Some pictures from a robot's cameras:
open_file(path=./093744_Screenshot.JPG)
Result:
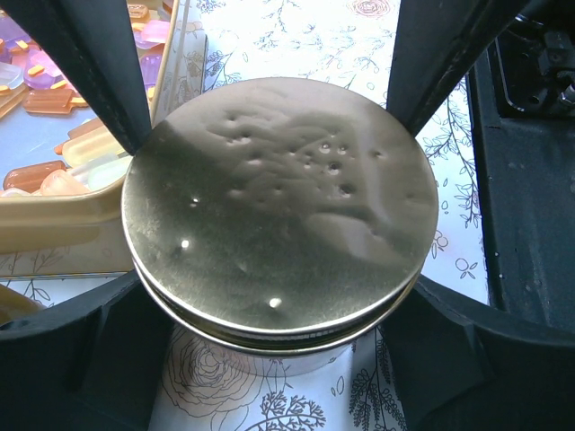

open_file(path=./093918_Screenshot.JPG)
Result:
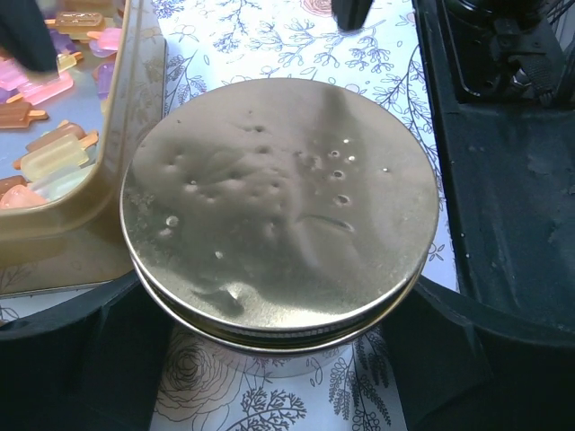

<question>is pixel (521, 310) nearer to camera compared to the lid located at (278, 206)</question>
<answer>No.</answer>
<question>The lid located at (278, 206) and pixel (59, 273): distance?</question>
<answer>Around 4.0 inches.</answer>
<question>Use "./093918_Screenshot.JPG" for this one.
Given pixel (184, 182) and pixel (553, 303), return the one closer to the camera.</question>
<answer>Pixel (184, 182).</answer>
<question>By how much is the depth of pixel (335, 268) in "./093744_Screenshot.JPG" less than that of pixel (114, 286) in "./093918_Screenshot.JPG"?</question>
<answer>1.0 inches.</answer>
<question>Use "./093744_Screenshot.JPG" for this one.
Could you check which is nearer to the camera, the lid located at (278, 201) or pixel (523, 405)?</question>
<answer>Pixel (523, 405).</answer>
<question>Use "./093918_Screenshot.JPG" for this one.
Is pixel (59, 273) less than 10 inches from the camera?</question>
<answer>Yes.</answer>
